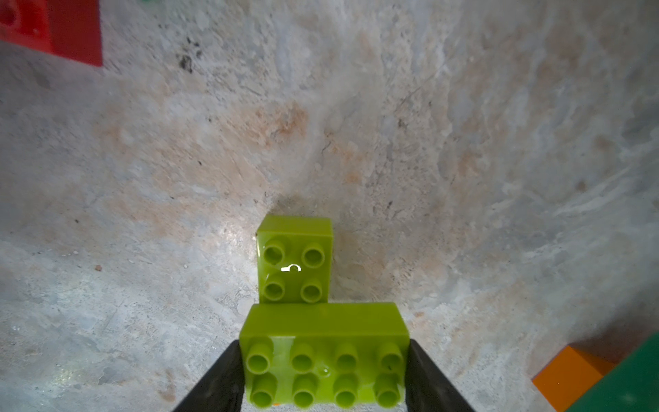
Q1. Distance, please: fingertips to the lime brick near [322, 371]. Measure in meters.
A1. 0.008m

